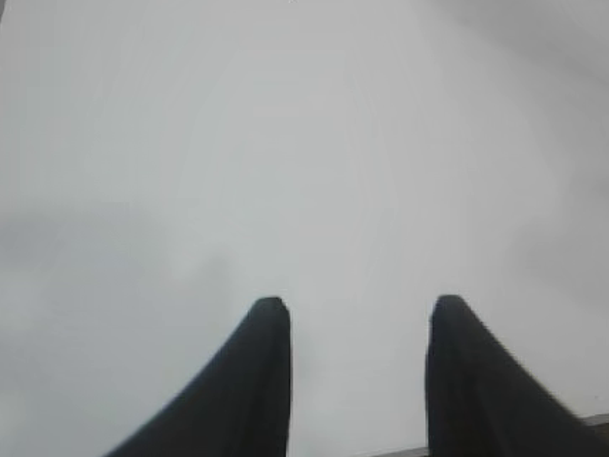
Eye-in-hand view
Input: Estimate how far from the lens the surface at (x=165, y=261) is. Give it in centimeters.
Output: Around 41.0 centimeters.
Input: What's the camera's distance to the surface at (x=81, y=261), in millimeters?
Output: 418 millimeters, roughly.
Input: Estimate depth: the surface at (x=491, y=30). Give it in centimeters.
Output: Looks like 47.7 centimeters.
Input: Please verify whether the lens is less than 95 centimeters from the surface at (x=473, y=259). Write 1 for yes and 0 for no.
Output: 1
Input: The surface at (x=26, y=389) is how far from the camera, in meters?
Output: Roughly 0.380 meters.
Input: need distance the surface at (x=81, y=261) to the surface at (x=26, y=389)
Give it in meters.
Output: Straight line: 0.075 meters.
